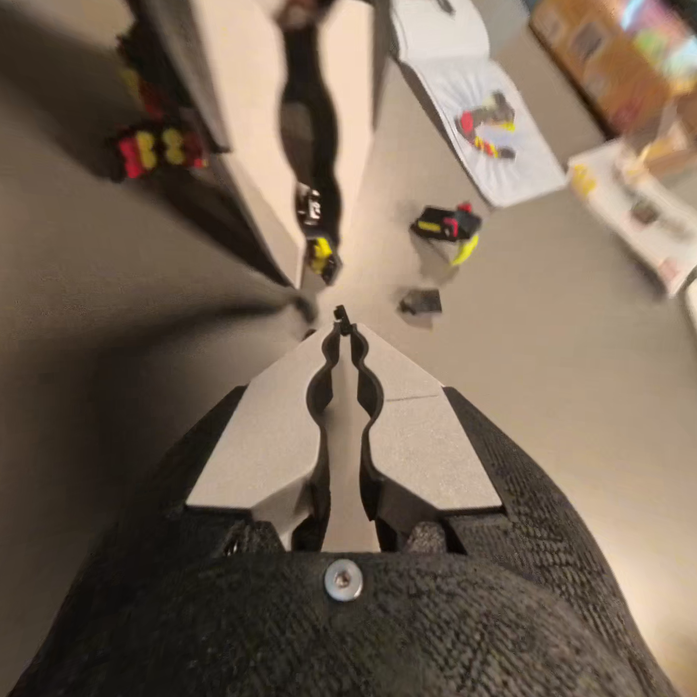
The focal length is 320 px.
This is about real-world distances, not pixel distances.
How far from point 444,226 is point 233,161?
117 mm

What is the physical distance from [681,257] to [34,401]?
0.43m

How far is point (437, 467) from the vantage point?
0.07 meters

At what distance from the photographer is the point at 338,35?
11.7cm

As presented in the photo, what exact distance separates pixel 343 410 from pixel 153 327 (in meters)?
0.09

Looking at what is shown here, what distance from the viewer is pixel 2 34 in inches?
6.04

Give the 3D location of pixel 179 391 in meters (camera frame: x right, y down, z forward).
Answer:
(-0.070, 0.018, 0.134)

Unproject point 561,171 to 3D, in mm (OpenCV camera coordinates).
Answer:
(180, -150, 280)

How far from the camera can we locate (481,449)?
0.08 metres

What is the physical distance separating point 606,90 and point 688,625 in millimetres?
424

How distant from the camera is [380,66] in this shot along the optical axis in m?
0.13

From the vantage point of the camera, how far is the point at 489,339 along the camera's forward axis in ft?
0.65

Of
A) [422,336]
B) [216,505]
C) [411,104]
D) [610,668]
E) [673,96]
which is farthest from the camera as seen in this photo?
[673,96]

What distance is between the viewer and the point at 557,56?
0.33 metres

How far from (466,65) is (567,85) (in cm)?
13.8

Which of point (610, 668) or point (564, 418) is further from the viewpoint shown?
point (564, 418)

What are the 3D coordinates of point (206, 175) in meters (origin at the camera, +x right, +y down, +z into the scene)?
(-0.073, -0.088, 0.168)

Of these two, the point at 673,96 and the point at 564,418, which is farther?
the point at 673,96

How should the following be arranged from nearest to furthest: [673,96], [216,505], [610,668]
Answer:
[610,668] → [216,505] → [673,96]

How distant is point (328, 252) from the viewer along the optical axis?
5.72 inches

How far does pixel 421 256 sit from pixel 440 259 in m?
0.01

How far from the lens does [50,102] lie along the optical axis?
5.96 inches

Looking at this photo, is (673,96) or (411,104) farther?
(673,96)
